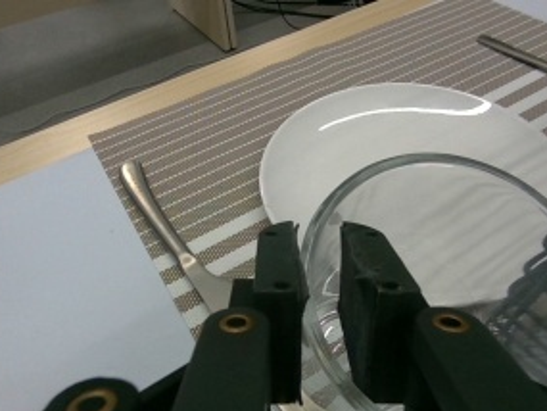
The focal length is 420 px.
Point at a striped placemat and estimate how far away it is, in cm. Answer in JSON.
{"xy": [196, 143], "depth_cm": 33.3}
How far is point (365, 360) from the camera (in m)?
0.08
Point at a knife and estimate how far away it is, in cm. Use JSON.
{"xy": [214, 287], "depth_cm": 24.2}
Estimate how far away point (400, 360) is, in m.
0.08
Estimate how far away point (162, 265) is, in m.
0.26
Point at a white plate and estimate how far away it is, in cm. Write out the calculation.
Location: (371, 121)
Endpoints: (260, 171), (546, 138)
Apparent size = √((546 − 260)² + (171 − 138)²) = 288 px
Actual size ≈ 19.9 cm
Depth = focal length × actual size / apparent size = 420 × 19.9 / 288 = 29.0 cm
